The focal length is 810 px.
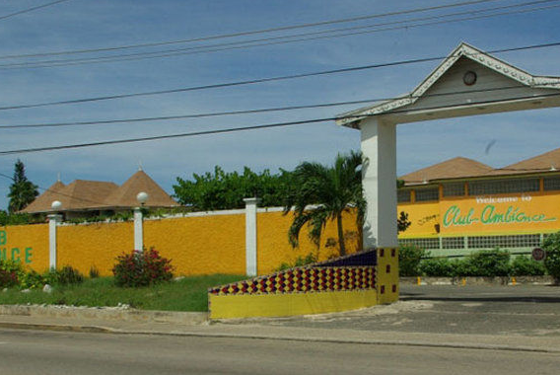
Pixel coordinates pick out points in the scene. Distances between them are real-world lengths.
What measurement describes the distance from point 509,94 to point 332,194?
17.7ft

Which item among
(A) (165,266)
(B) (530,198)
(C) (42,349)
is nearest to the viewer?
(C) (42,349)

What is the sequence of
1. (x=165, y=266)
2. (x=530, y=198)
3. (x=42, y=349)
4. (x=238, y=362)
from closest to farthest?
(x=238, y=362) < (x=42, y=349) < (x=165, y=266) < (x=530, y=198)

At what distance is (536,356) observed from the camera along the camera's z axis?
1361cm

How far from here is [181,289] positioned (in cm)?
2443

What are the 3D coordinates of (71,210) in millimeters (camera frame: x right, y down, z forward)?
(-16352, 1864, 64497)

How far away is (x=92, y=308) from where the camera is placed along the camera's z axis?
24.3 m

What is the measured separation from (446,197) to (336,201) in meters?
22.9

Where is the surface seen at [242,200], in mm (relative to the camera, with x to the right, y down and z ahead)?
(-1646, 593, 35457)

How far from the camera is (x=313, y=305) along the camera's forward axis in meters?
21.3

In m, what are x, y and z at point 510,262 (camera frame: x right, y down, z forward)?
(10.91, 3.52, 37.63)

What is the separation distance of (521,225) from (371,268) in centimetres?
2085

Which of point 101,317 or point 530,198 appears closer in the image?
point 101,317

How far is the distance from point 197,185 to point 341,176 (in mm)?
16190

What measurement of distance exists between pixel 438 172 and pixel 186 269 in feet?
73.4

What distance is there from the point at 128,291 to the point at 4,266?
9951mm

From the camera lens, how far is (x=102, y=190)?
7056 centimetres

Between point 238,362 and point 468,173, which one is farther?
point 468,173

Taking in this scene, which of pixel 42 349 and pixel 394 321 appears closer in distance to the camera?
pixel 42 349

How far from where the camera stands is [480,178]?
42322mm

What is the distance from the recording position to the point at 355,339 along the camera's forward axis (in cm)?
1665

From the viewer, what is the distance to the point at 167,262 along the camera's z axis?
27345mm

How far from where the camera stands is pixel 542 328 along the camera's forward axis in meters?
17.0
